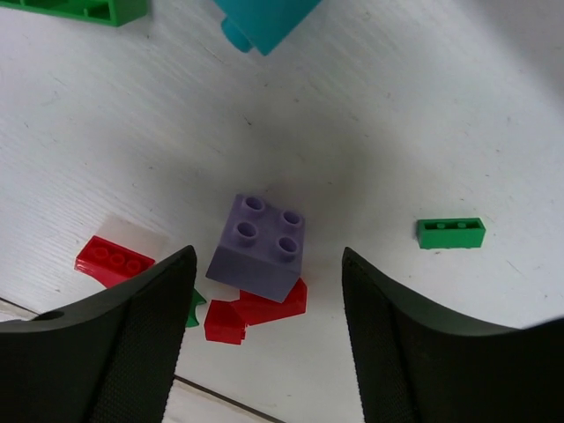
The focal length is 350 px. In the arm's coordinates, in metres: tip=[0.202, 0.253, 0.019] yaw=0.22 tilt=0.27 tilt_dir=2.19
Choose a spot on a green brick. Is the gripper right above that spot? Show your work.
Green brick: at (435, 233)
Where the gripper would land: (267, 255)
Gap right in the image ~ 0.068 m
Gap up in the image ~ 0.015 m
Image right, in the arm's axes = (cos(yaw), sin(yaw)) = (cos(0.22), sin(0.22)) = (0.976, 0.218)
Image up, in the arm's axes = (-sin(yaw), cos(yaw)) = (-0.218, 0.976)
Move = gap right * image right + gap up * image up = 0.068 * (0.976, 0.218) + 0.015 * (-0.218, 0.976) = (0.063, 0.029) m
New position = tip + move = (0.202, 0.253) + (0.063, 0.029) = (0.265, 0.282) m
Length of the move = sqrt(0.063**2 + 0.029**2) = 0.069 m
Lined up (within 0.02 m)? 0.069 >= 0.02, so no
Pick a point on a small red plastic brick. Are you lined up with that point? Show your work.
Small red plastic brick: at (224, 326)
Where the gripper would land: (267, 255)
Gap right in the image ~ -0.024 m
Gap up in the image ~ -0.053 m
Image right, in the arm's axes = (cos(yaw), sin(yaw)) = (cos(0.22), sin(0.22)) = (0.976, 0.218)
Image up, in the arm's axes = (-sin(yaw), cos(yaw)) = (-0.218, 0.976)
Move = gap right * image right + gap up * image up = -0.024 * (0.976, 0.218) + (-0.053) * (-0.218, 0.976) = (-0.012, -0.057) m
New position = tip + move = (0.202, 0.253) + (-0.012, -0.057) = (0.190, 0.196) m
Length of the move = sqrt((-0.012)**2 + (-0.057)**2) = 0.058 m
Lined up (within 0.02 m)? 0.058 >= 0.02, so no
